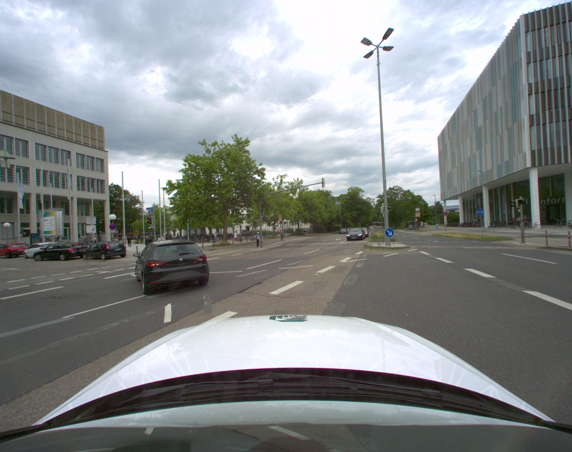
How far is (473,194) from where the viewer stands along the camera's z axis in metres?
58.6

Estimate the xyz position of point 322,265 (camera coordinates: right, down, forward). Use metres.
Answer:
(1.53, 1.66, 9.91)

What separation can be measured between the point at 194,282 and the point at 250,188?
17.6 m

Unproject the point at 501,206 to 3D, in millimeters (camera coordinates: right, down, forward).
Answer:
(43587, -3856, 47050)

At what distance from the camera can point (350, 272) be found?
26.0 ft

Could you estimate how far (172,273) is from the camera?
19.3 feet

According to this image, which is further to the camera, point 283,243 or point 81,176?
point 81,176

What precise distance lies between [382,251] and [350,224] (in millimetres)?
61096

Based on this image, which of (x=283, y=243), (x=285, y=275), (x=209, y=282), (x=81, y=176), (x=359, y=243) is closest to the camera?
(x=209, y=282)

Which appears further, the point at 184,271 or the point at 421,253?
the point at 421,253

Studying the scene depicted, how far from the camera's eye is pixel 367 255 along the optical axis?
1225cm

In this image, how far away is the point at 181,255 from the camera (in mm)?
6061

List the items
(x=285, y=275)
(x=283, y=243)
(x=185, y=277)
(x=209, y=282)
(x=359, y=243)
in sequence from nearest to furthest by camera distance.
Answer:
(x=185, y=277) < (x=209, y=282) < (x=285, y=275) < (x=359, y=243) < (x=283, y=243)

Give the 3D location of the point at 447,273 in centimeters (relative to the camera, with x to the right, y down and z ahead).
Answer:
(510, 148, 735)

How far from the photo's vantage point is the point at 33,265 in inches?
685

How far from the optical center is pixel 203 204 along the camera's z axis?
22409 millimetres

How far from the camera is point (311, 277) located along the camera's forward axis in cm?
761

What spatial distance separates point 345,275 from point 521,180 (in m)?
52.3

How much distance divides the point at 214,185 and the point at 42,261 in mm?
16282

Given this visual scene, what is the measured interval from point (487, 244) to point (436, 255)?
8.69 metres

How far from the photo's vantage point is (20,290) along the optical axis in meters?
7.98

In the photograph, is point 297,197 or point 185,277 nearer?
point 185,277

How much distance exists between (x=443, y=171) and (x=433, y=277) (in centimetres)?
7836
